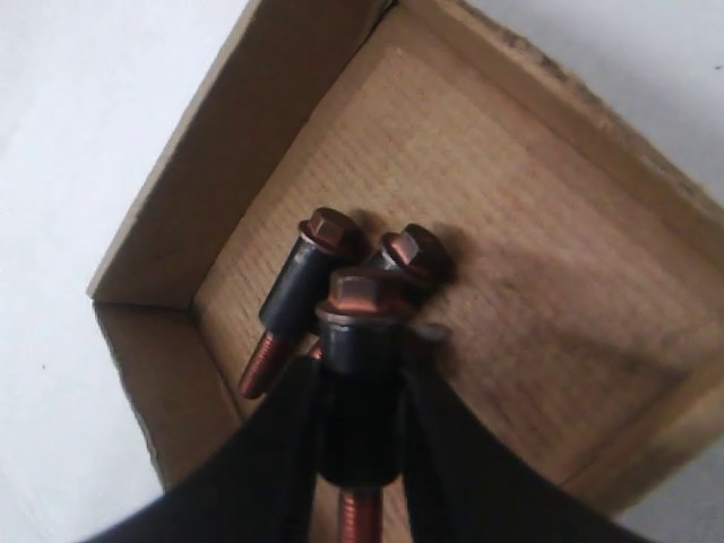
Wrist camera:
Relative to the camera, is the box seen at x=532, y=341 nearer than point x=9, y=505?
yep

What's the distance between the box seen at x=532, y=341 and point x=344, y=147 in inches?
3.6 inches

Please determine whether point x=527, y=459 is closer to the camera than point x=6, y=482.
yep

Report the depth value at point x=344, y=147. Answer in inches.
7.6 inches

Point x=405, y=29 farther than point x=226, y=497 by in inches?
4.5 inches

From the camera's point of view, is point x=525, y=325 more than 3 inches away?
yep

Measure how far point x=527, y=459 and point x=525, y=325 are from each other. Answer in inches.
1.4 inches

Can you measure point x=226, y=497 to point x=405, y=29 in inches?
6.1 inches

